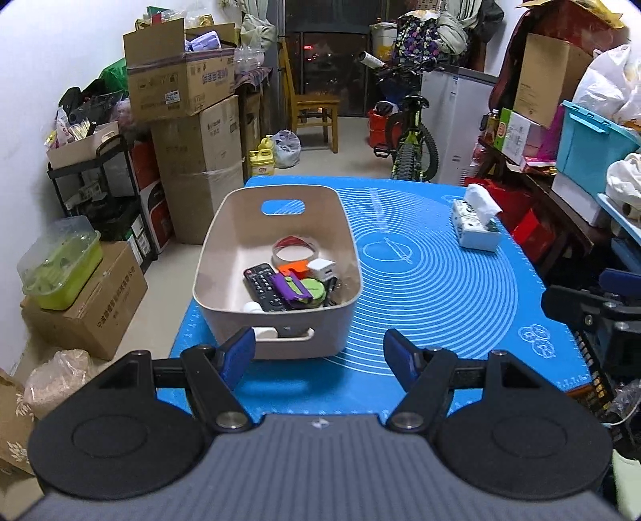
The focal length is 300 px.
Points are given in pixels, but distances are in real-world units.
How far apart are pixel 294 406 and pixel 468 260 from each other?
0.45 meters

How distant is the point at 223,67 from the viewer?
1.03 metres

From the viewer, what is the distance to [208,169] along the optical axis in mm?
1123

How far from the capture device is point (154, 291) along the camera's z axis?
109.5 cm

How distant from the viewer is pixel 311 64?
285.4cm

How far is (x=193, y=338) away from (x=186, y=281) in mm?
830

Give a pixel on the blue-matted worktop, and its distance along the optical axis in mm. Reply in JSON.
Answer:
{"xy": [441, 281], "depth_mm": 523}

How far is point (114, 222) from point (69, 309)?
399 mm

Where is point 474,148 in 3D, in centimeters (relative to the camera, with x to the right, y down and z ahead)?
(92.6, -68.8, 156.3)

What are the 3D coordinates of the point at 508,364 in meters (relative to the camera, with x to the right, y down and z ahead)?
(0.061, 0.034, 0.079)

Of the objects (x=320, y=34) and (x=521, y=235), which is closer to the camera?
(x=521, y=235)

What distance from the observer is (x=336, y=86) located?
3060mm

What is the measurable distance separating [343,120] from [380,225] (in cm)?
297.7

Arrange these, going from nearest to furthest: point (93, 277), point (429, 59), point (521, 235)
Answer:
point (93, 277), point (521, 235), point (429, 59)

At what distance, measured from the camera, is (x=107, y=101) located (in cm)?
84.9

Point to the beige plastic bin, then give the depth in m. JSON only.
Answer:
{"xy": [224, 224], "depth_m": 0.487}

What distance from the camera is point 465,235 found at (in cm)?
58.5

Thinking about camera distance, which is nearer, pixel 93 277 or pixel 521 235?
pixel 93 277

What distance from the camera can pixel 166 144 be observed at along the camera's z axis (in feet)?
3.38
